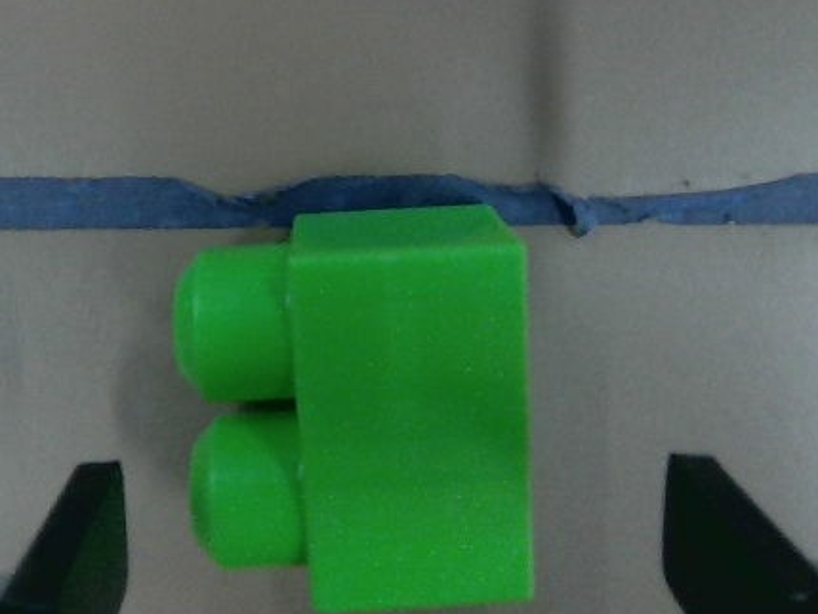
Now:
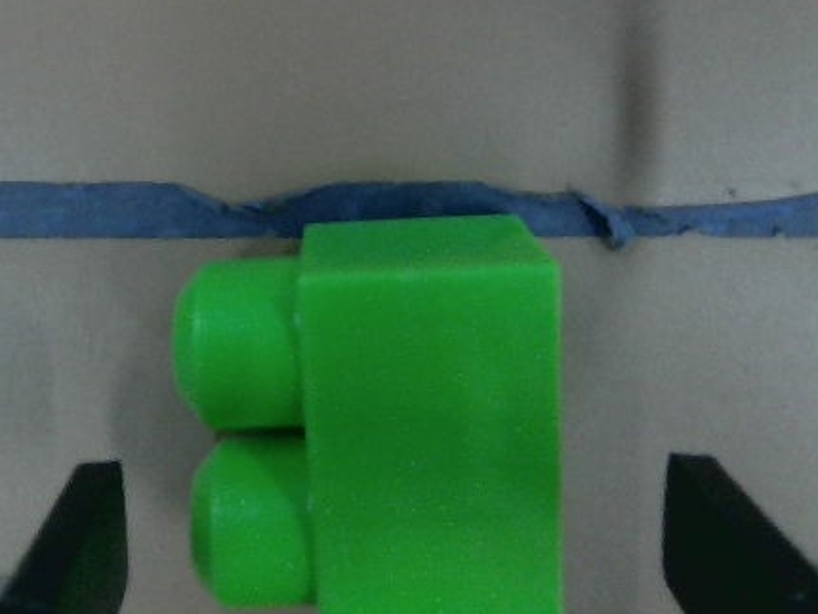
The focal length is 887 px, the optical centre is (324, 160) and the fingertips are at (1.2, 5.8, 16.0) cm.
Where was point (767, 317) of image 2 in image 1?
[720, 298]
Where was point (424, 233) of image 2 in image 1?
[404, 222]
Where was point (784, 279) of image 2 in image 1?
[735, 263]
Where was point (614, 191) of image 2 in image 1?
[579, 183]
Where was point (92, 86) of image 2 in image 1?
[97, 88]
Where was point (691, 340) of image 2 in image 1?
[651, 319]
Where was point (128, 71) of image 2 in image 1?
[131, 74]
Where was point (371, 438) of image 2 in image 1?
[356, 409]
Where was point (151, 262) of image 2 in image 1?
[153, 250]
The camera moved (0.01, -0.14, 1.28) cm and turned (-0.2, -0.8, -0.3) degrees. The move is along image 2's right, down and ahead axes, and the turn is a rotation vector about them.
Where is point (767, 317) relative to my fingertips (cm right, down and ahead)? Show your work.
In image 1: (720, 298)
Lens distortion: small
Without the rotation = (720, 298) rotated by (0.2, 0.8, 0.3) degrees = (734, 298)
Shift in x = 734 - 767 = -33 px
Pixels from centre = 734 - 324 = 410 px
Depth = (focal length × move right - pixels from centre × move ahead) / shift = (887 × 0.01 - 410 × 1.28) / (-33) = (8.87 - 524.8) / (-33) = -515.93 / (-33) = 15.6 cm
Right of the camera = (x - centre x) × depth / focal length = (767 - 324) × 15.6 / 887 = 7.8 cm
Down from the camera = (y - centre y) × depth / focal length = (317 - 160) × 15.6 / 887 = 2.8 cm
Offset = (right, down, depth) - fingertips = (7.8, 2.8, 15.6) - (1.2, 5.8, 16.0) = (6.6, -3.0, -0.4) cm
Between the fingers? no
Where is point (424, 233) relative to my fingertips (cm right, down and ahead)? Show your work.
In image 1: (404, 222)
Lens distortion: small
Without the rotation = (404, 222) rotated by (0.2, 0.8, 0.3) degrees = (416, 219)
Shift in y = 219 - 233 = -14 px
Pixels from centre = 219 - 160 = 59 px
Depth = (focal length × move down - pixels from centre × move ahead) / shift = (887 × (-0.14) - 59 × 1.28) / (-14) = (-124.18 - 75.52) / (-14) = -199.7 / (-14) = 14.3 cm
Right of the camera = (x - centre x) × depth / focal length = (424 - 324) × 14.3 / 887 = 1.6 cm
Down from the camera = (y - centre y) × depth / focal length = (233 - 160) × 14.3 / 887 = 1.2 cm
Offset = (right, down, depth) - fingertips = (1.6, 1.2, 14.3) - (1.2, 5.8, 16.0) = (0.4, -4.6, -1.7) cm
Between the fingers? no
